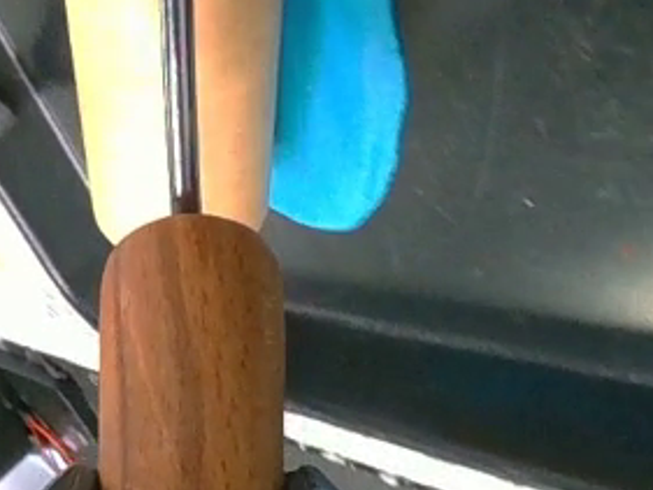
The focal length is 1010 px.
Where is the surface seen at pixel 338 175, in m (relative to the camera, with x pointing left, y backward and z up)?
(-0.002, -0.238, 0.016)

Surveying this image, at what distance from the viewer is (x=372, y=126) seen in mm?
220

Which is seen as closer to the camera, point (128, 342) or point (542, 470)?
point (128, 342)

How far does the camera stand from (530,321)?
0.23 metres

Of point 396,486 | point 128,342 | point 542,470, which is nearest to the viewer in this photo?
point 128,342

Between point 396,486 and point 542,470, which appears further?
point 396,486

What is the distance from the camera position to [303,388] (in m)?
0.27

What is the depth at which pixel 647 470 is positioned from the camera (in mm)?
201

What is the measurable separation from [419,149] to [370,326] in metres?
0.06

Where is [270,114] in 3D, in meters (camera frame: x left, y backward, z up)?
(0.012, -0.204, 0.025)

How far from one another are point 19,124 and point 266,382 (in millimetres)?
216

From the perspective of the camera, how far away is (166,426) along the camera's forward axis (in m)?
0.12

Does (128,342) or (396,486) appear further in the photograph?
(396,486)

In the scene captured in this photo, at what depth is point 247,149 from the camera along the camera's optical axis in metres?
0.20

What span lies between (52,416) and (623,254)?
404 millimetres

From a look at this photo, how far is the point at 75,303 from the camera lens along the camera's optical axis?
356 millimetres

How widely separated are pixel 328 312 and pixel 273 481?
0.497ft

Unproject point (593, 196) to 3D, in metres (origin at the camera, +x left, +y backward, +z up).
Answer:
(-0.048, -0.193, 0.008)

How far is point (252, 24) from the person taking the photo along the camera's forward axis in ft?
0.61

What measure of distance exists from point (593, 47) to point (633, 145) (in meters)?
0.02

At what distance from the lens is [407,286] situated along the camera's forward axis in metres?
0.25

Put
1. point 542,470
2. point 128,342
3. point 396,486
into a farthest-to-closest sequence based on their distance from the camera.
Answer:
point 396,486
point 542,470
point 128,342
